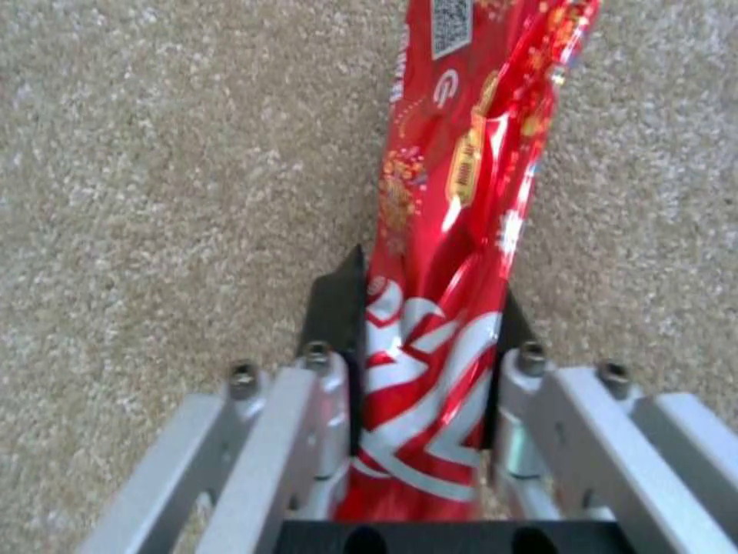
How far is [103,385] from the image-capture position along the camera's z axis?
0.132m

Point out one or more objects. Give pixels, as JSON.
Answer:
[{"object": "crushed red can", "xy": [453, 191]}]

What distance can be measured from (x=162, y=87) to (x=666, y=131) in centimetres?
18.6

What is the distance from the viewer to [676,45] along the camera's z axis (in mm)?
139

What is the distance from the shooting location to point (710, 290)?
0.132m

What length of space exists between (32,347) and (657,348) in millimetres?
221

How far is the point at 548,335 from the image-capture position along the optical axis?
0.430 feet

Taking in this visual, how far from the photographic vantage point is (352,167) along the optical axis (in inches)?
5.36

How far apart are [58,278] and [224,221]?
0.062m

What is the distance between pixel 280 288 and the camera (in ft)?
0.438

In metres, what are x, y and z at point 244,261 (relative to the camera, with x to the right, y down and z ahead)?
(-0.045, -0.005, 0.134)

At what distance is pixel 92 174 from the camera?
0.450ft

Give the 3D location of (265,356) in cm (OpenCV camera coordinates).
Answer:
(-3.6, 2.0, 13.2)

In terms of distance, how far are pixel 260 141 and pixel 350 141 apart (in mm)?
33

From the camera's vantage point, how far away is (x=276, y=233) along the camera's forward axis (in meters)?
0.135
